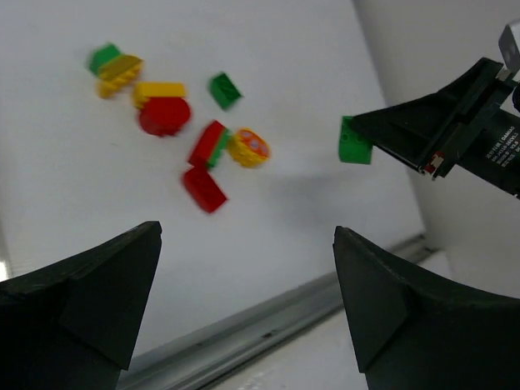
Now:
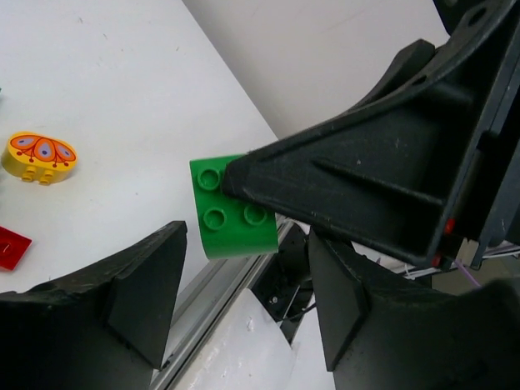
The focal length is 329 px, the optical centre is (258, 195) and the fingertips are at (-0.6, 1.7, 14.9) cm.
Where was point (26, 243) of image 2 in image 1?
[223, 199]
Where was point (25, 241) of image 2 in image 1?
[223, 198]
